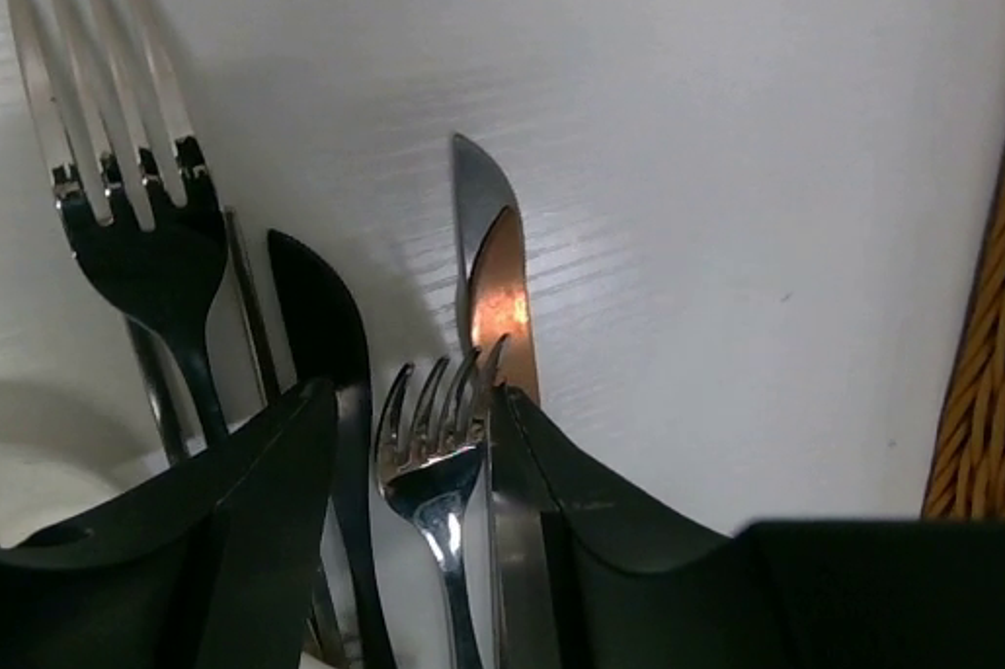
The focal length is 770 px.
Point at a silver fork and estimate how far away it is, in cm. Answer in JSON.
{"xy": [157, 272], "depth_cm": 12.2}
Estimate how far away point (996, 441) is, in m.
0.236
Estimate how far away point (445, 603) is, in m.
0.189
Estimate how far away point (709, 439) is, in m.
0.209
